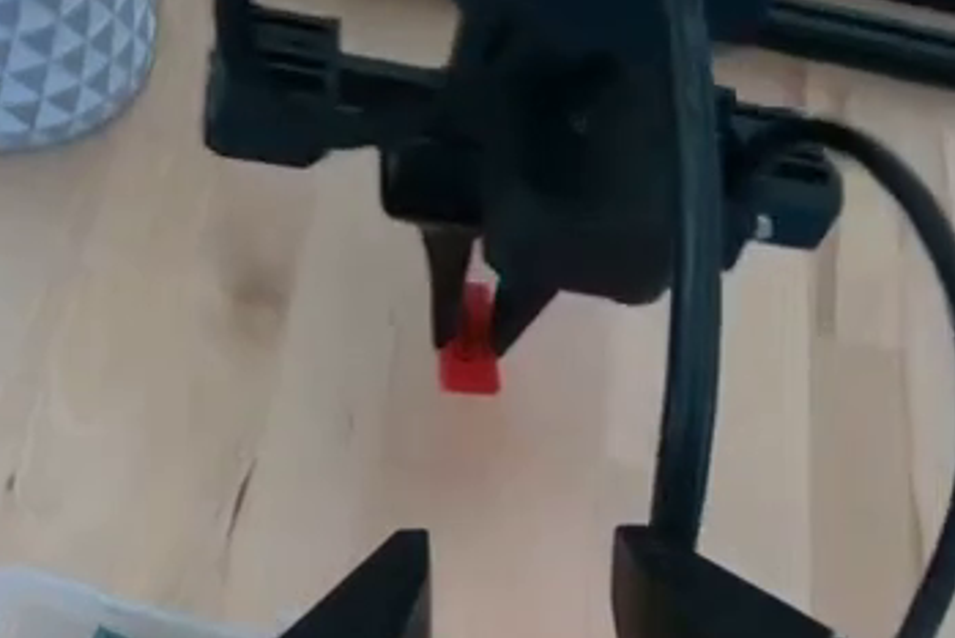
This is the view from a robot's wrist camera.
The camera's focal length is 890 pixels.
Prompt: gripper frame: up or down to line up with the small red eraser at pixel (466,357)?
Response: down

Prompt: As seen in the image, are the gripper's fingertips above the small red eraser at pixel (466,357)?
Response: no

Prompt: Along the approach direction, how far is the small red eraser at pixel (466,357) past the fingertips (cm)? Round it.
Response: 20 centimeters

